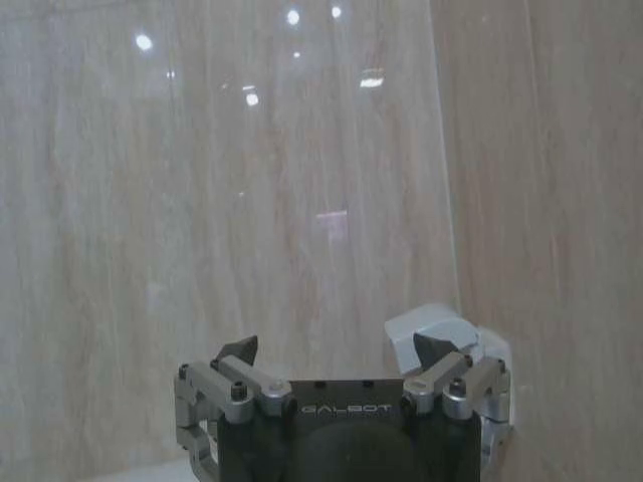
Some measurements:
For this image, determine the depth of pixel (180, 350).
a: 570 millimeters
b: 1044 millimeters
a: 570 millimeters
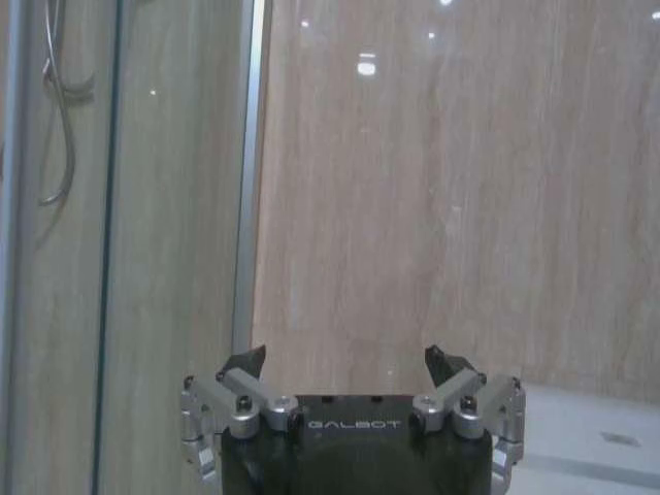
For this image, determine the depth of pixel (364, 219).
a: 711 millimeters
b: 422 millimeters
a: 711 millimeters
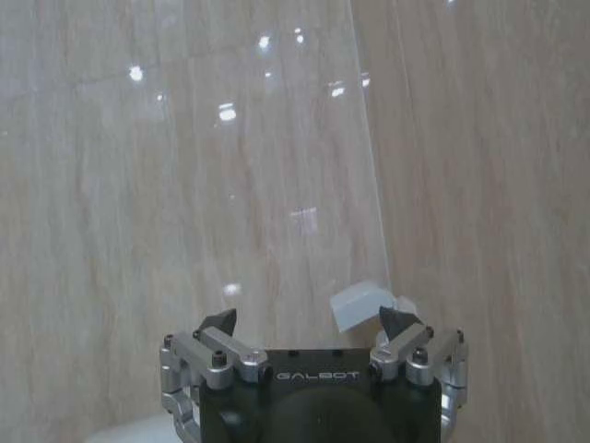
For this image, determine the depth of pixel (159, 29).
a: 180 millimeters
b: 88 millimeters
c: 751 millimeters
d: 368 millimeters
c: 751 millimeters
